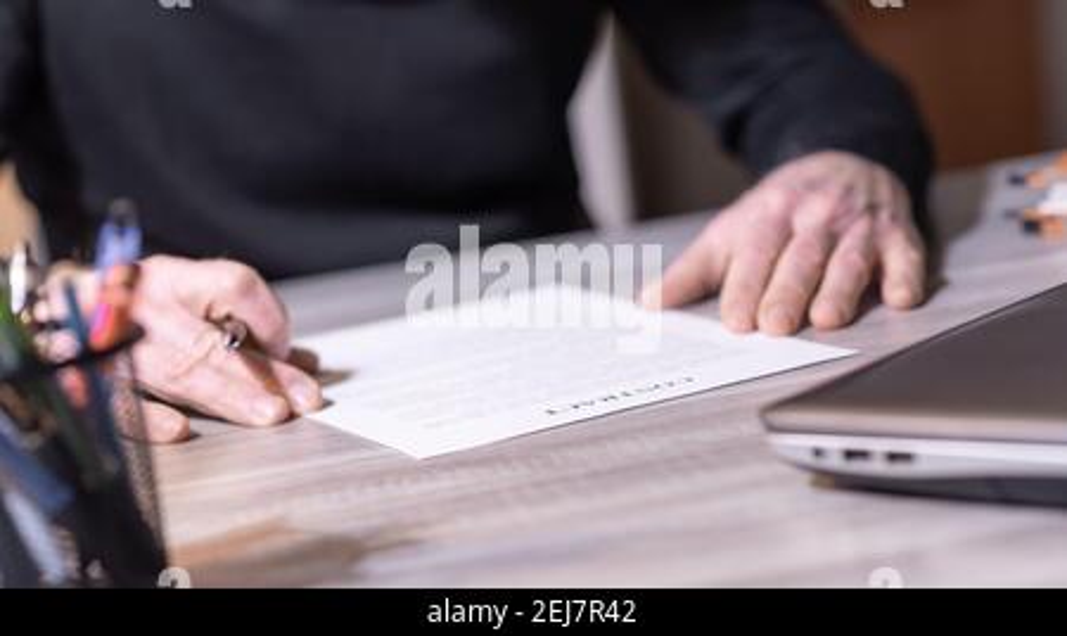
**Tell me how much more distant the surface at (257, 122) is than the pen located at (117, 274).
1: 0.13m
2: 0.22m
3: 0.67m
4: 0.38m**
3

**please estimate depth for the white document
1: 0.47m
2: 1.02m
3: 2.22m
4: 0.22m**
2

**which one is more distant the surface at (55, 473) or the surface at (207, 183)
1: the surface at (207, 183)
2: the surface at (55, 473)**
1

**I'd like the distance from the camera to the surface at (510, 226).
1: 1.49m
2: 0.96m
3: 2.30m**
1

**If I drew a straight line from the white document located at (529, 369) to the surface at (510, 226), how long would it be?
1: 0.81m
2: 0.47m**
2

